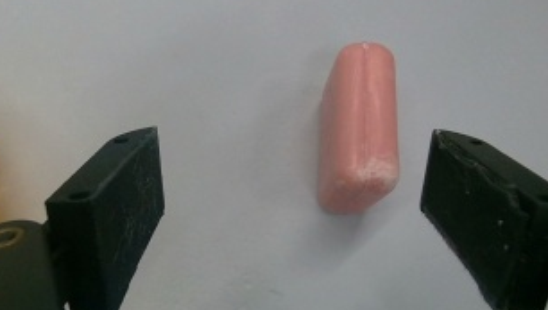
[request] The pink rounded block seen at (357,128) is it farther from camera than the surface at (17,94)? Write 1 for yes and 0 for no.
[reply] 0
[request] what is distance of the surface at (457,212) to the camera
[reply] 3.7 inches
[request] Quick one: depth of the surface at (176,47)?
[reply] 9.8 inches
[request] How much is the distance from the surface at (457,212) to the pink rounded block seen at (357,128)?
[reply] 3.6 inches
